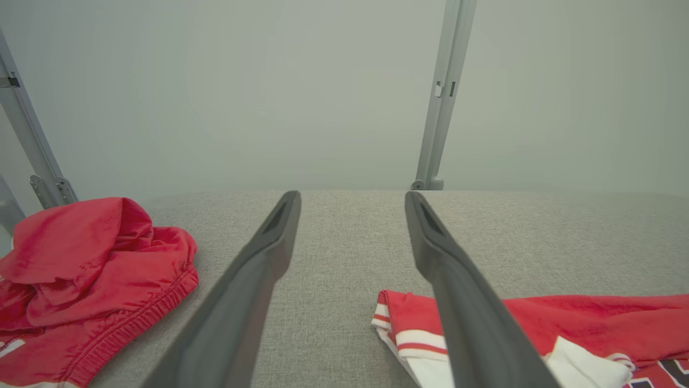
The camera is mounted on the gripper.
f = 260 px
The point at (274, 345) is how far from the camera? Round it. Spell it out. nineteen centimetres
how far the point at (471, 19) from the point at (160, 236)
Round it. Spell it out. seventy centimetres
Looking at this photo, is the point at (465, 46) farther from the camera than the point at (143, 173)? nope
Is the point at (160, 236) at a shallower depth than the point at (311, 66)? yep
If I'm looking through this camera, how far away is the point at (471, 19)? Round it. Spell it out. fifty-seven centimetres
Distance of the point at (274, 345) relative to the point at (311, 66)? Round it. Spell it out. fifty-six centimetres
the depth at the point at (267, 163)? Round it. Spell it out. sixty-nine centimetres
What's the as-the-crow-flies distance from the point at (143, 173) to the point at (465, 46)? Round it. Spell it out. eighty-seven centimetres
